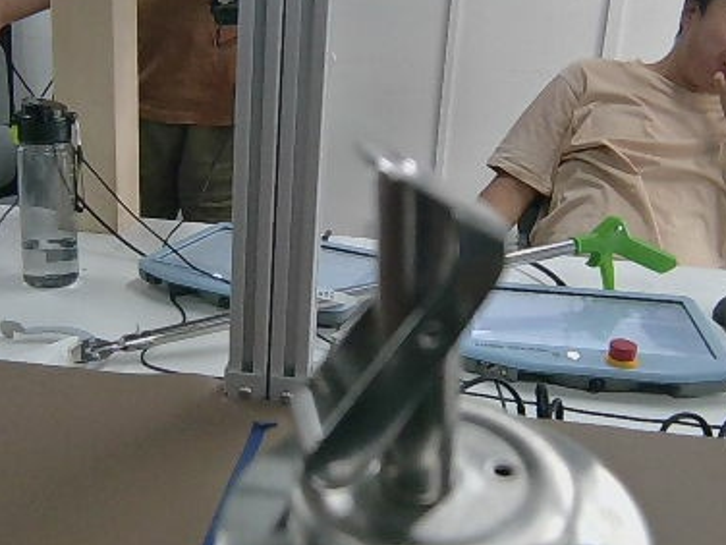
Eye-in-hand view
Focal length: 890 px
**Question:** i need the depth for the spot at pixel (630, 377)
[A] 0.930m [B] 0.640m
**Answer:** A

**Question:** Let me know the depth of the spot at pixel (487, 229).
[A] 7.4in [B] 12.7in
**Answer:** A

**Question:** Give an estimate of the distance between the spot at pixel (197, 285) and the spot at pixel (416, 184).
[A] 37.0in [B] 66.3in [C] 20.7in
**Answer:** A

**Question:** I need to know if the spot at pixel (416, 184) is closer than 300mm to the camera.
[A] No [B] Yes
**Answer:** B

